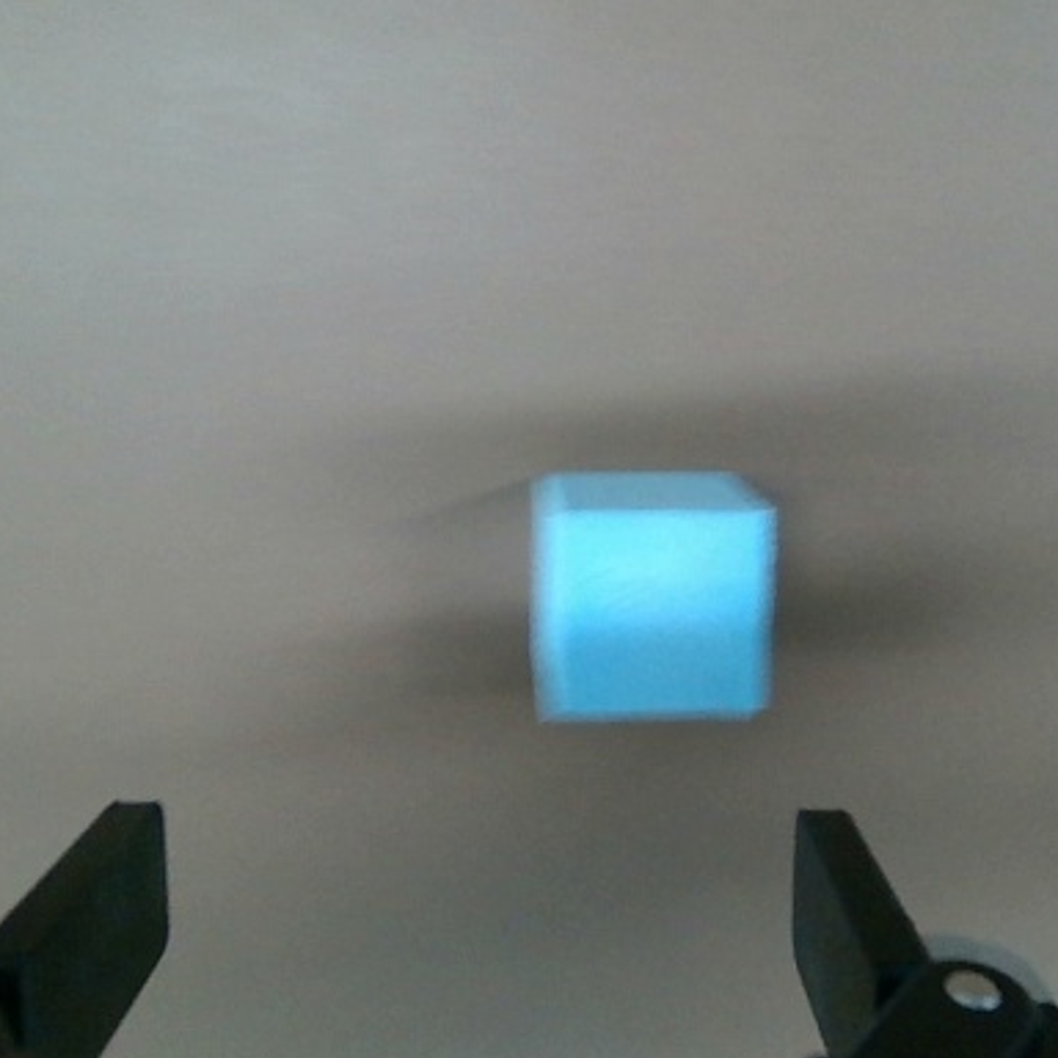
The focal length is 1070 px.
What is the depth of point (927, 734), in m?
0.374
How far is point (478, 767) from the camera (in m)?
0.371
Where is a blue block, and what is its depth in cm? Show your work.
Location: (648, 563)
Opposite edges: (654, 475), (654, 717)
Apparent size = 717 - 475 = 242 px
True size: about 7.2 cm
Distance from the camera = focal length * true size / apparent size = 1070 * 7.2 / 242 = 31.8 cm
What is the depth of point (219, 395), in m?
0.343
